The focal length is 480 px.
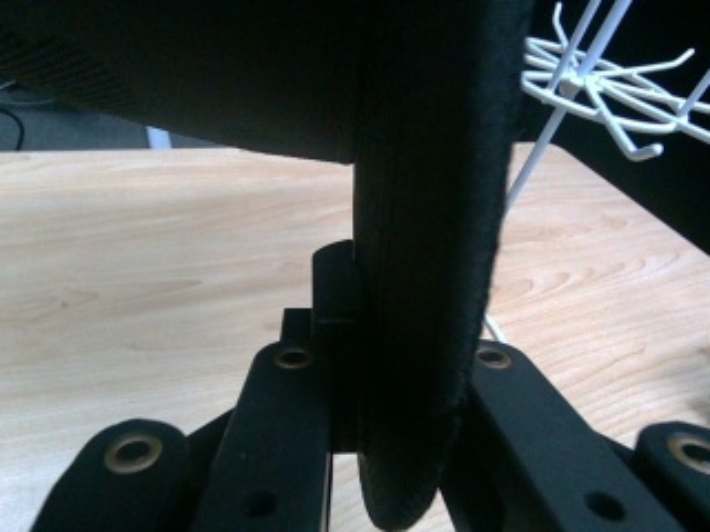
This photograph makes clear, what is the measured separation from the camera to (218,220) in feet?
1.34

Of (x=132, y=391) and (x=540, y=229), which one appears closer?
(x=132, y=391)

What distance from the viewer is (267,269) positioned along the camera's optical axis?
380 mm

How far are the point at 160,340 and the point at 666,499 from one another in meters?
0.30

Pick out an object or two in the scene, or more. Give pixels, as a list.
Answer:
- dark brim (427, 278)

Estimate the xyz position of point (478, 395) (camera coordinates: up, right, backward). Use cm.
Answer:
(-1.9, 1.7, -7.0)

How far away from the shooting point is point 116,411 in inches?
10.34

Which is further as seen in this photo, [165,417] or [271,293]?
[271,293]

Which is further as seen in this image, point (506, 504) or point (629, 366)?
point (629, 366)

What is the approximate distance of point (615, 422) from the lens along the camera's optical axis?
354 millimetres

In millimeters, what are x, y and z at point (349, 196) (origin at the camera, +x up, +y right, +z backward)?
(70, -7, -487)

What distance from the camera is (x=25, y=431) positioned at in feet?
0.79

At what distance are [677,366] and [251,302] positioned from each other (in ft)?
1.16

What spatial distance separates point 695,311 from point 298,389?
1.764 feet

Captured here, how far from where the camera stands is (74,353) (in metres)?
0.28

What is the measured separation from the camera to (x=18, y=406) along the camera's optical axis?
250 millimetres

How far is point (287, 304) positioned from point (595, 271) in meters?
0.32

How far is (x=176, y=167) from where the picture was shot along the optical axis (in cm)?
45.1
